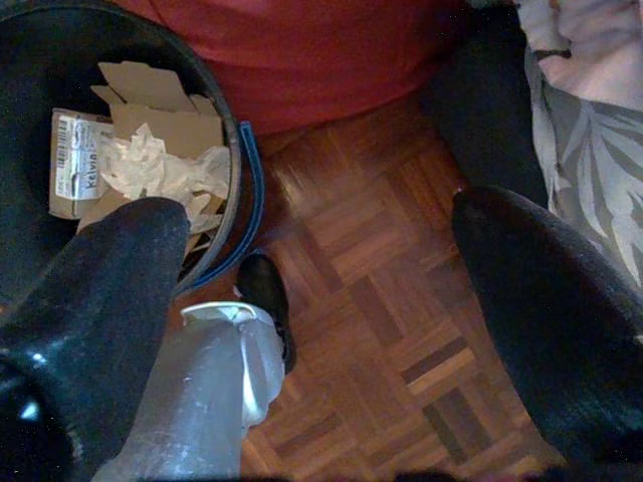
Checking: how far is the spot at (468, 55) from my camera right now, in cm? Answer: roughly 42.3cm
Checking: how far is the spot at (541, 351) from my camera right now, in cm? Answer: roughly 6.9cm
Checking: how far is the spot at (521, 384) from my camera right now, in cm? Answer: roughly 7.5cm
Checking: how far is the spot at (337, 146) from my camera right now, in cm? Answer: roughly 62.4cm
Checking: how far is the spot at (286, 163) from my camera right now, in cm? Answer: roughly 62.7cm
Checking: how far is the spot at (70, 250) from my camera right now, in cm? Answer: roughly 7.0cm
